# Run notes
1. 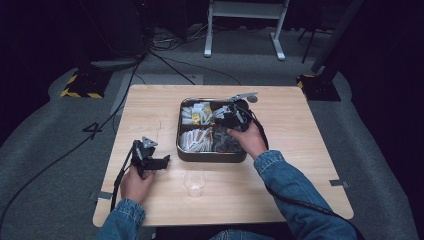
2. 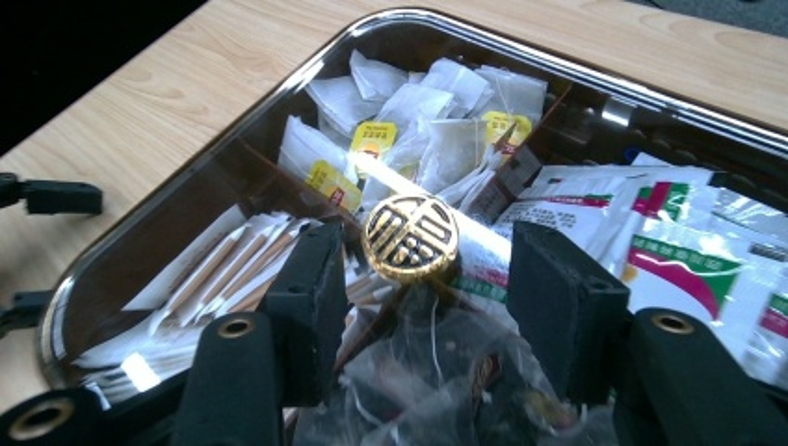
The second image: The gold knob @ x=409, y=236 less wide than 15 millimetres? No.
